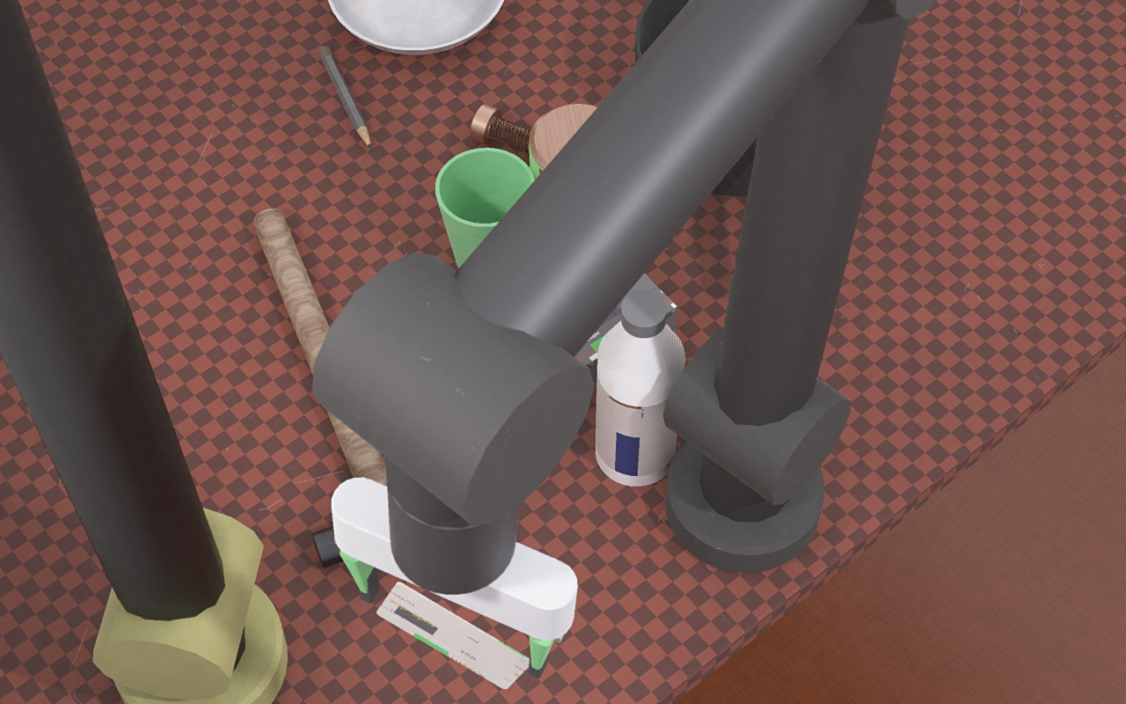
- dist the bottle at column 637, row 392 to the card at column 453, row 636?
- 0.3 m
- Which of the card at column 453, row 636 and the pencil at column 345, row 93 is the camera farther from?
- the pencil
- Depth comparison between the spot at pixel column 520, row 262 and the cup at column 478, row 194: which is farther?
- the cup at column 478, row 194
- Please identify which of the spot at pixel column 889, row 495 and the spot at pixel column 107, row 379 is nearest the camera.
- the spot at pixel column 107, row 379
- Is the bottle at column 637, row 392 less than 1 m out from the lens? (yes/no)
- no
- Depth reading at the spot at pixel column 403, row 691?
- 1.3 m
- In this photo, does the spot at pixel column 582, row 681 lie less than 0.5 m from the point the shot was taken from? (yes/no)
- no
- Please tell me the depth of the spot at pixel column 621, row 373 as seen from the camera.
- 1.3 m
